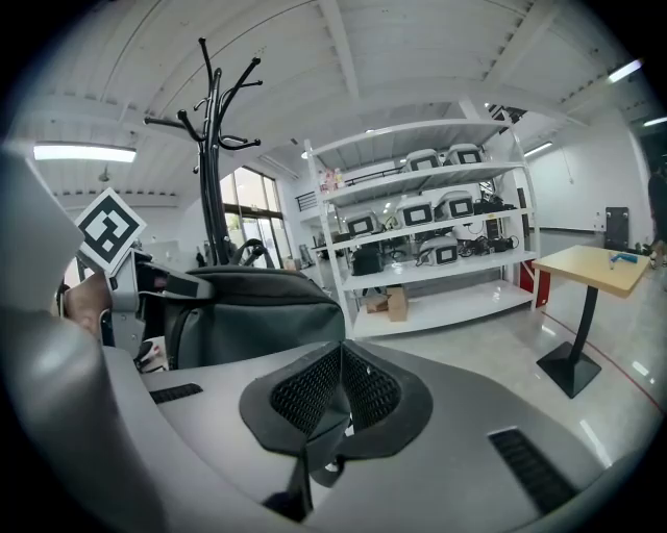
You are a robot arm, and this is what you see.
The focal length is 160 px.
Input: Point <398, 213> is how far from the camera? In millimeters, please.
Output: Point <398, 213> sits about 1227 mm away.
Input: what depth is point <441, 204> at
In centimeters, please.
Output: Point <441, 204> sits about 123 cm away.
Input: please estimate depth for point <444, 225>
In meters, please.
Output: Close to 1.08 m.
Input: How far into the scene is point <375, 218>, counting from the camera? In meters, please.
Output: Approximately 1.38 m.
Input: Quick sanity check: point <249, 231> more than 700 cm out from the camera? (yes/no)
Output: No.
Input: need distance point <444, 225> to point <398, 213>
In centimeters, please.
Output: Somewhere around 38 cm.
